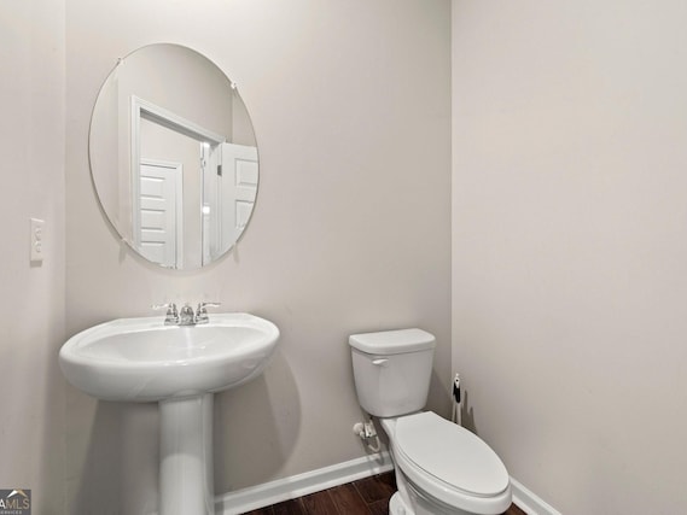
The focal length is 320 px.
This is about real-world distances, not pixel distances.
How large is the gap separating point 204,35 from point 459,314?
5.47 feet

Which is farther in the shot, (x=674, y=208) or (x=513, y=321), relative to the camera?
(x=513, y=321)

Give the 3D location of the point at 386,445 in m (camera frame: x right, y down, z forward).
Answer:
(0.21, 0.91, 1.56)

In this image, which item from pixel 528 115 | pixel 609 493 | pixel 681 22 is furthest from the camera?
pixel 528 115

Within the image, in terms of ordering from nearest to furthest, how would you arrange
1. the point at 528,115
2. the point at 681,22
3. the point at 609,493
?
the point at 681,22
the point at 609,493
the point at 528,115

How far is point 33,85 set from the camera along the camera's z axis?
90 cm

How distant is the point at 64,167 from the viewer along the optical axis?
1.07 m

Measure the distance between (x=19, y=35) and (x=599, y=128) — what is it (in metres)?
1.71

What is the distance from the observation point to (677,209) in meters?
0.90

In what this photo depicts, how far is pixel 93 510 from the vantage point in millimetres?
1108

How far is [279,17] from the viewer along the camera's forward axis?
4.41 ft

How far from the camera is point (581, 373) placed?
1.13 m

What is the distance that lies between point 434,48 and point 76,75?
1.55 meters

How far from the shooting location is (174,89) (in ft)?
3.95

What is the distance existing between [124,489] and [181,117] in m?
1.35

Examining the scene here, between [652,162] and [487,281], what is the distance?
72 centimetres

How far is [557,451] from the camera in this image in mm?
1198

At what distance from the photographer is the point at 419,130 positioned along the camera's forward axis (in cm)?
163

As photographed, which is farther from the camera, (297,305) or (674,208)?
(297,305)

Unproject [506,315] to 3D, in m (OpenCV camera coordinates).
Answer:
(0.70, 0.25, 1.41)

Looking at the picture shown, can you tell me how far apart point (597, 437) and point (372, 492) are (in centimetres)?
89

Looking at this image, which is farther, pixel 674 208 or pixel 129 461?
pixel 129 461

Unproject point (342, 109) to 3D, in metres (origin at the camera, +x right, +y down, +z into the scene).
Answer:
(-0.01, -0.67, 1.47)
